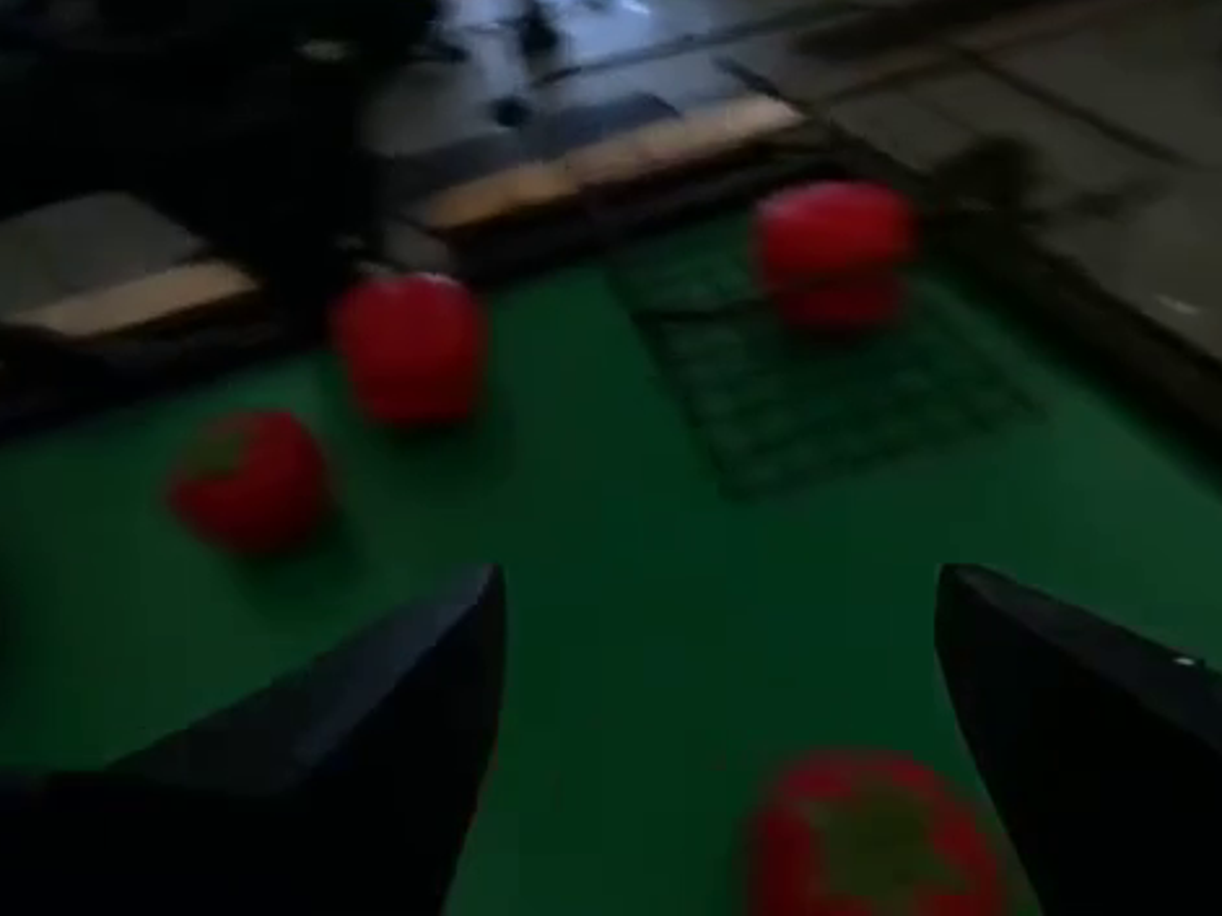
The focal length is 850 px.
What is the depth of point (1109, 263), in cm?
200.1
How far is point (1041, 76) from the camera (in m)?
2.84
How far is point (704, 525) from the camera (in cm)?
38.9
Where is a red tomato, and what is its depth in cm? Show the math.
Position in the image: (870, 849)
Opposite edges: (758, 834), (979, 834)
Size in the image = 979 - 758 = 221 px
True size ~ 5.8 cm
Distance = focal length * true size / size in the image = 850 * 5.8 / 221 = 22.3 cm
